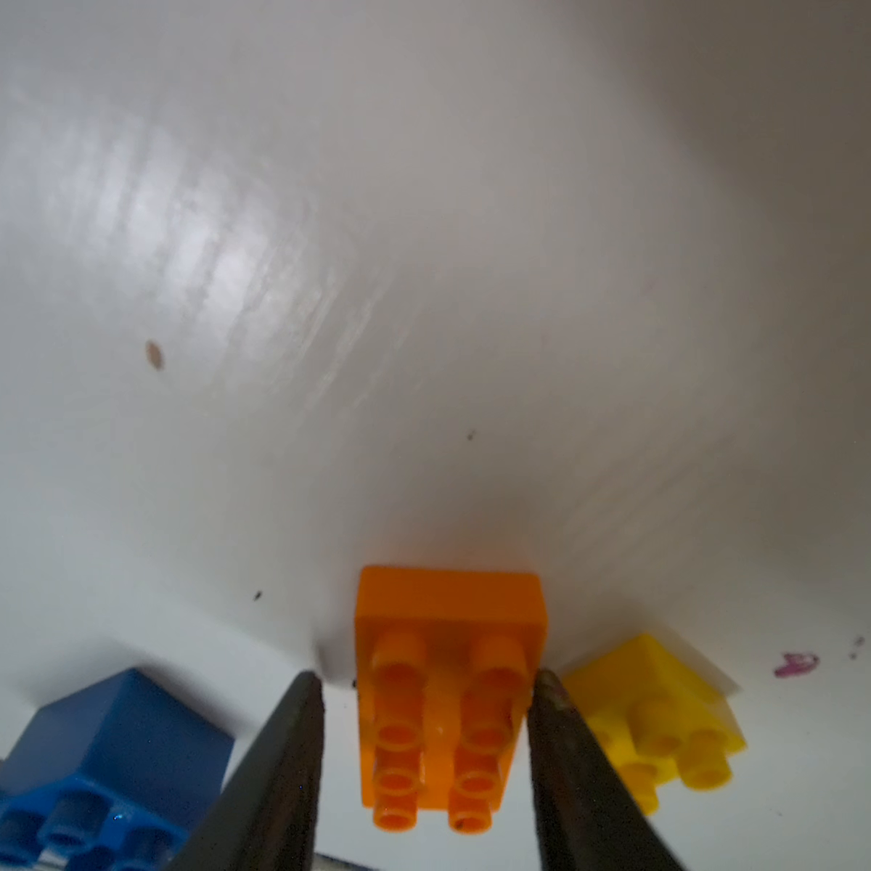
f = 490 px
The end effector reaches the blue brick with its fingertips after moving 5.9 cm left, 0.8 cm down and 0.8 cm back.
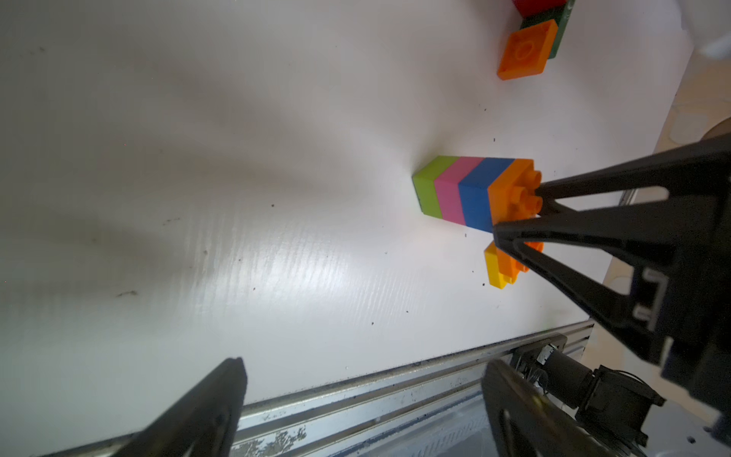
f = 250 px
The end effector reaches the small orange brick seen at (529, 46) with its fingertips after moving 12.4 cm right, 11.5 cm up and 16.4 cm forward.
